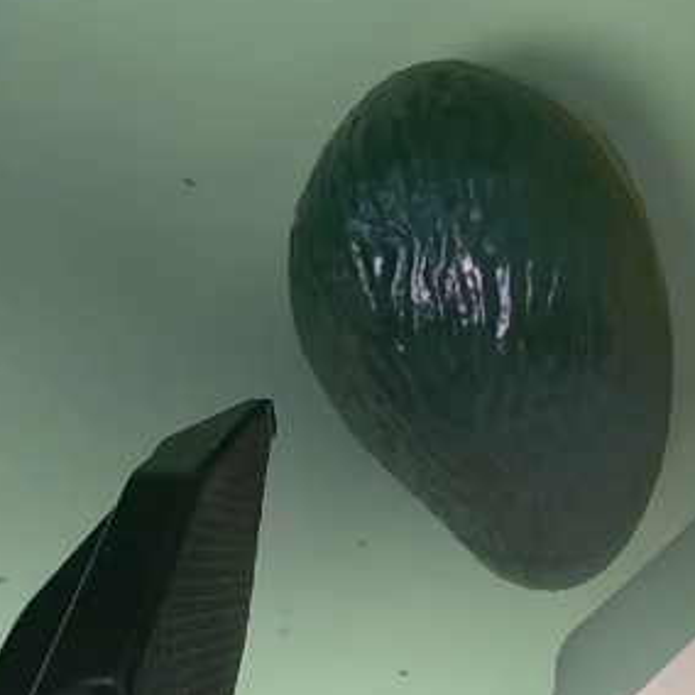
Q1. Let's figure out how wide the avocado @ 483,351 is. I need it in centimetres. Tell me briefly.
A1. A grasp on the avocado @ 483,351 requires a jaw opening of about 7.9 cm.

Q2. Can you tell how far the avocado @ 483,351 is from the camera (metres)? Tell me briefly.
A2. Along the camera's viewing axis, the avocado @ 483,351 is 0.141 m out.

